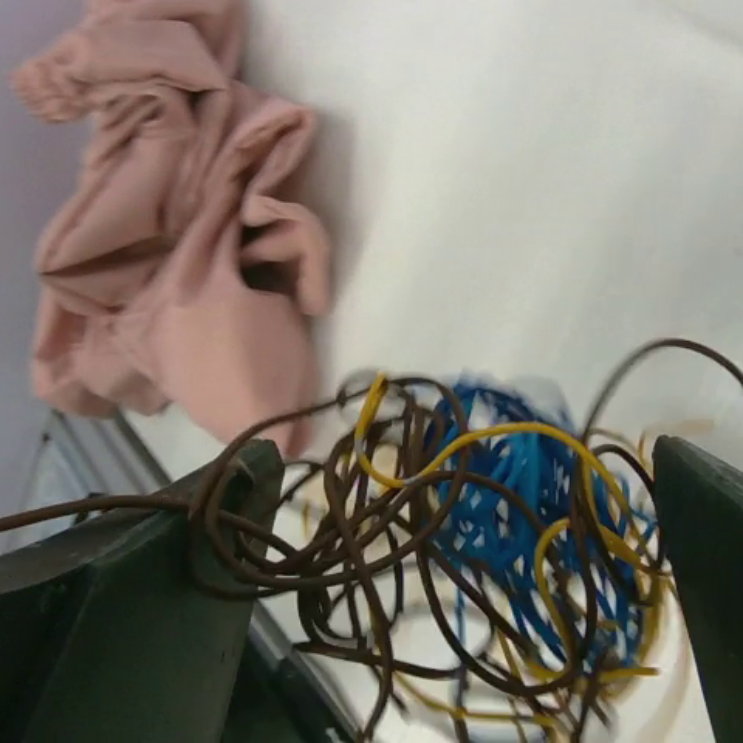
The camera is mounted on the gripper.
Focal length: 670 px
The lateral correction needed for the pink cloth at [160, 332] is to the left.
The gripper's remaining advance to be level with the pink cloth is 17.1 centimetres.
